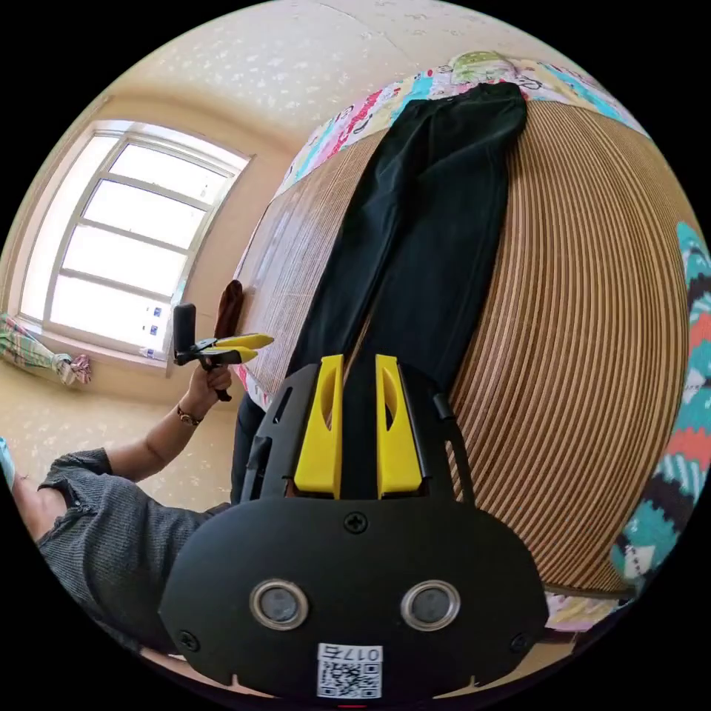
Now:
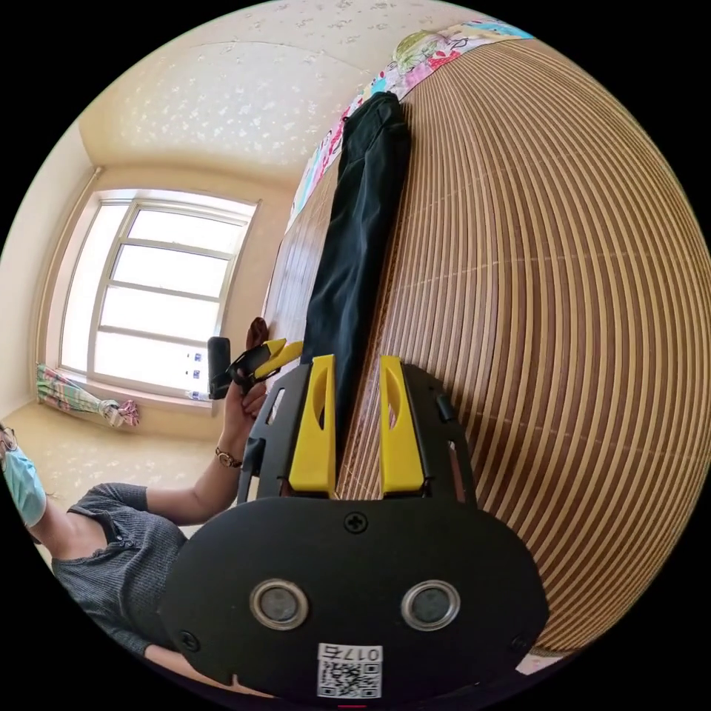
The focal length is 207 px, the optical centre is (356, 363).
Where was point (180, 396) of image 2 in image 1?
[134, 353]
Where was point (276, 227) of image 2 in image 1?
[264, 187]
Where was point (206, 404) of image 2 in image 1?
[160, 364]
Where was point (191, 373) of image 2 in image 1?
[148, 329]
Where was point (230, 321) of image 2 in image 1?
[197, 276]
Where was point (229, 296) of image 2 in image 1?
[200, 250]
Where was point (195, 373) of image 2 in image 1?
[153, 329]
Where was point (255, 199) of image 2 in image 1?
[250, 153]
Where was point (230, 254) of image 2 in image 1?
[209, 205]
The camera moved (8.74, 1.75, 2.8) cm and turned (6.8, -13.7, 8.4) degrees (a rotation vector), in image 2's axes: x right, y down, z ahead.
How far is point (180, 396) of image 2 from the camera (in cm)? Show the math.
In image 1: (134, 353)
Lens distortion: too large to triangulate
Estimated depth ≈ 137.8 cm
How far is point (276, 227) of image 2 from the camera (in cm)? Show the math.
In image 1: (264, 187)
Lens distortion: too large to triangulate
Estimated depth ≈ 142.9 cm
